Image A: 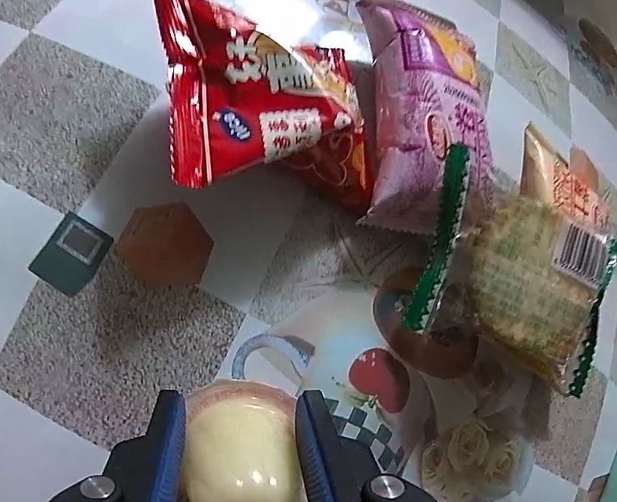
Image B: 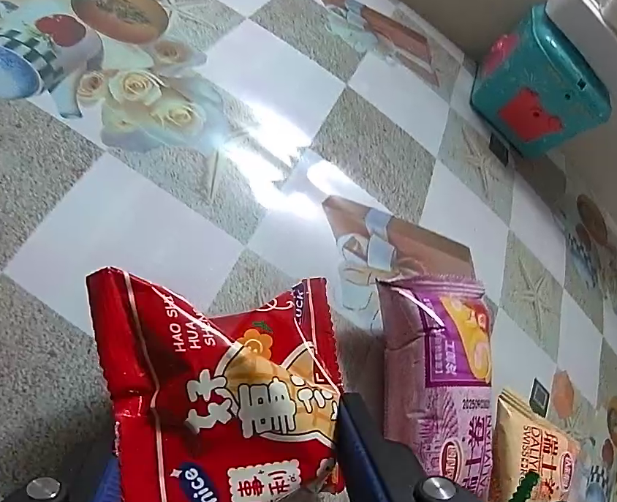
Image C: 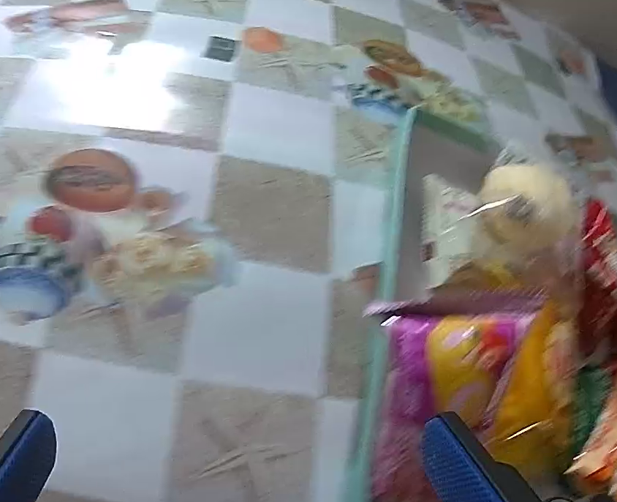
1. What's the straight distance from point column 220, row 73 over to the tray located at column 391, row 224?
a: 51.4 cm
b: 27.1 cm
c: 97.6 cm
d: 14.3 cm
d: 14.3 cm
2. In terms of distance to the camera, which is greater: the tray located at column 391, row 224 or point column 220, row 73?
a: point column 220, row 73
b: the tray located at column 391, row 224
a: point column 220, row 73
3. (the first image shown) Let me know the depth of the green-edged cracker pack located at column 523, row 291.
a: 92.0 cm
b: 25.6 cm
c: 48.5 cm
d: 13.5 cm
d: 13.5 cm
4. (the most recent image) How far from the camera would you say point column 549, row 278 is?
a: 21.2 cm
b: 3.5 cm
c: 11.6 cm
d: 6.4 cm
a: 21.2 cm
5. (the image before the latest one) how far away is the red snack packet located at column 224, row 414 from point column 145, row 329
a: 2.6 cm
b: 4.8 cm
a: 2.6 cm
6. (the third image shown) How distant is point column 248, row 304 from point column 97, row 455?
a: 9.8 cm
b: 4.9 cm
a: 9.8 cm
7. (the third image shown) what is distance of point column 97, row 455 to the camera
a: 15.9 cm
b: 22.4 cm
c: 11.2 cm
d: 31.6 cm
a: 15.9 cm
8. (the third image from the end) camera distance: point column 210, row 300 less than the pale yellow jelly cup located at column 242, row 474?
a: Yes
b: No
b: No
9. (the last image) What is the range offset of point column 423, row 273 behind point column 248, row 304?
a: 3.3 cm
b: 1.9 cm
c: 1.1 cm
a: 3.3 cm
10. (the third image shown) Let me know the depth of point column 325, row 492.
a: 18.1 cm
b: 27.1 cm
a: 18.1 cm
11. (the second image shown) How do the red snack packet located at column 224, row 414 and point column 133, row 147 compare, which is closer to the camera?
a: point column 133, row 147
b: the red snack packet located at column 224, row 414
b: the red snack packet located at column 224, row 414
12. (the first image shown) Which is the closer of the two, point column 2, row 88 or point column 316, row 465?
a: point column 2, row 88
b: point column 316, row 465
b: point column 316, row 465
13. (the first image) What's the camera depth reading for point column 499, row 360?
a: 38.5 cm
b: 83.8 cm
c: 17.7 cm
c: 17.7 cm
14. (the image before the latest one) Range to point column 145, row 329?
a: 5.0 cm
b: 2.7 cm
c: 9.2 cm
c: 9.2 cm
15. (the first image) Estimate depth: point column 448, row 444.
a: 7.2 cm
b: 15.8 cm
b: 15.8 cm
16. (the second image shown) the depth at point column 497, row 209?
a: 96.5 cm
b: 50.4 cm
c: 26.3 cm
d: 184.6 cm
c: 26.3 cm
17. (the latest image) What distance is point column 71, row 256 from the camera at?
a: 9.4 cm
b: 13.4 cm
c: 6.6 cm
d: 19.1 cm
d: 19.1 cm
